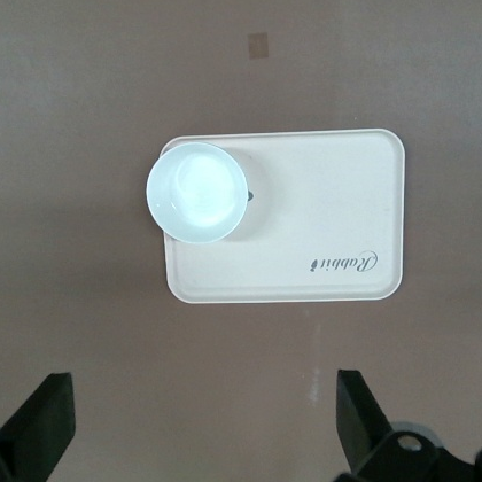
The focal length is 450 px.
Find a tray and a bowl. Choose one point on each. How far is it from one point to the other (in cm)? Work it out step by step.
Tray: pixel (325, 219), depth ≈ 57.2 cm
Bowl: pixel (197, 193), depth ≈ 55.9 cm
Difference across the image ≈ 16.6 cm
Depth difference = 57.2 - 55.9 = 1.3 cm
Total distance = √(difference across the image² + depth difference²) = √(16.6² + 1.3²) = 16.7 cm
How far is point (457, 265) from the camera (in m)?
0.573
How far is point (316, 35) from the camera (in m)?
0.535
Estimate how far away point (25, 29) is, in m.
0.554
